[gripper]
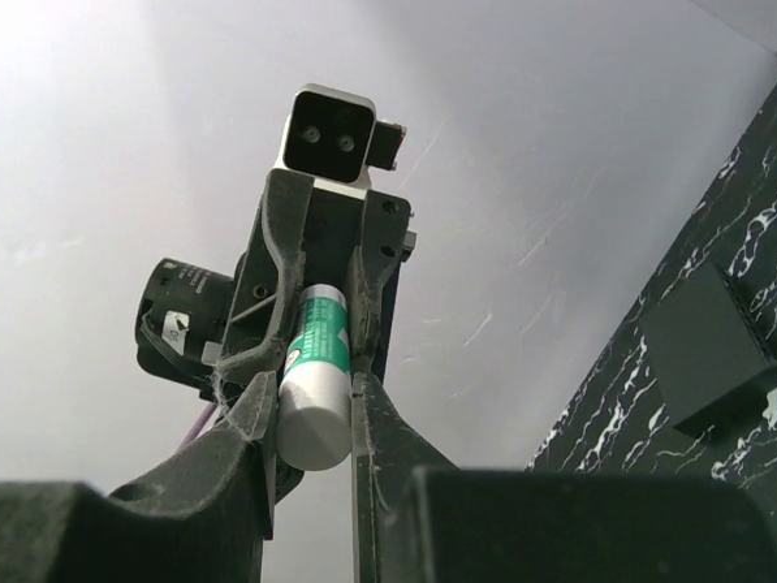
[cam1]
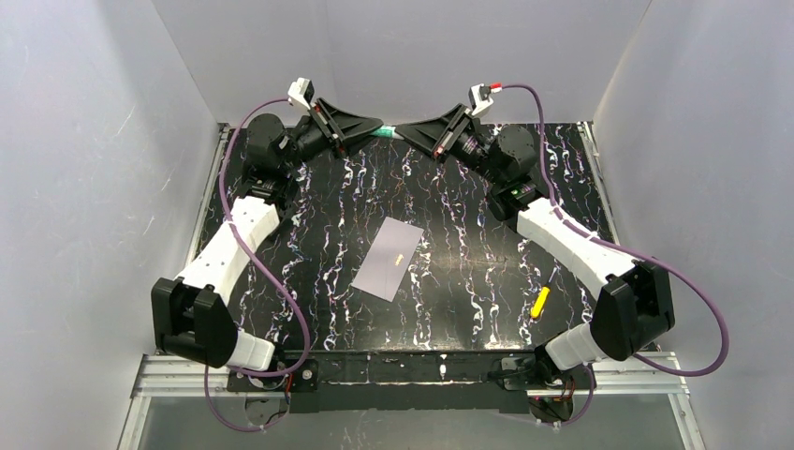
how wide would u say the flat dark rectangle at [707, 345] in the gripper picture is 97 millimetres.
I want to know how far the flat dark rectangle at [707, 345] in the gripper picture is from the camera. 540 millimetres.
